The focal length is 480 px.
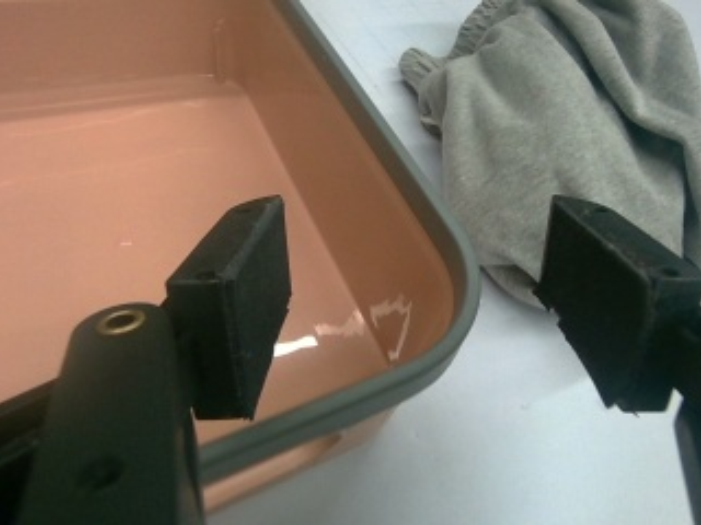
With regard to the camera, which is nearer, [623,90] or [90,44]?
[623,90]

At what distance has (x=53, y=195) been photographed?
0.800ft

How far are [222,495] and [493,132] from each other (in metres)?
0.190

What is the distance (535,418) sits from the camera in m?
0.203

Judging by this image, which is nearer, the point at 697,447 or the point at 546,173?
the point at 697,447

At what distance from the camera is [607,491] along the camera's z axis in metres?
0.187

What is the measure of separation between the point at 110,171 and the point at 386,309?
0.166 m

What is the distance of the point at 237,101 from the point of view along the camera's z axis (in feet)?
0.988

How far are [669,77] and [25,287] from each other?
0.313 m

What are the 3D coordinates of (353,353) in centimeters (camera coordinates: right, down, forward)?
(0.2, 4.0, 20.8)

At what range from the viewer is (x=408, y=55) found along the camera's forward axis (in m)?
0.328

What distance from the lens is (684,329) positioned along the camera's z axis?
7.2 centimetres

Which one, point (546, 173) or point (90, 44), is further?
point (90, 44)

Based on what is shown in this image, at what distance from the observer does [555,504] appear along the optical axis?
0.600 ft

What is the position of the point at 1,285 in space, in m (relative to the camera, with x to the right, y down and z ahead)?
(-0.147, 0.010, 0.214)

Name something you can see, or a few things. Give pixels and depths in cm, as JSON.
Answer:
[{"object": "garment", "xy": [596, 132], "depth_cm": 20.9}, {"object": "bin", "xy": [125, 197], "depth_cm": 24.8}]

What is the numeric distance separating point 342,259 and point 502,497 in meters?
0.122

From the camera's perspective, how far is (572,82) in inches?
8.78
